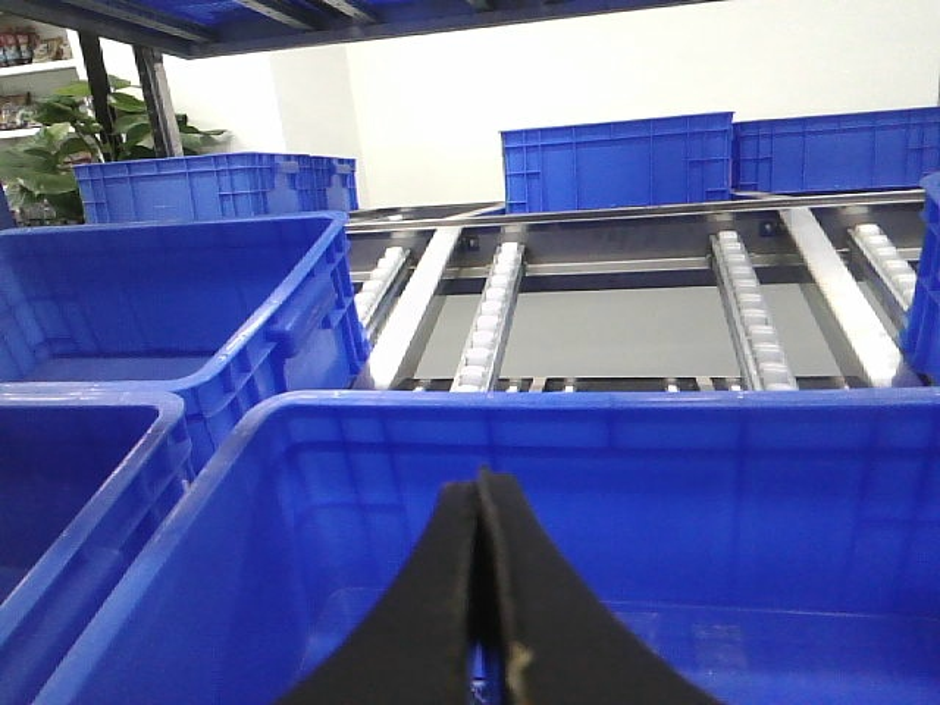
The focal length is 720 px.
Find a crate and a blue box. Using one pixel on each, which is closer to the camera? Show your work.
Crate: pixel (664, 160), depth ≈ 120.4 cm
Blue box: pixel (210, 187), depth ≈ 137.7 cm
Depths: 120.4 < 137.7
Closer to the camera: crate
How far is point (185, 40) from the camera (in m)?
1.723
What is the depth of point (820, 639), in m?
0.419
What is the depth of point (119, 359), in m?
0.816
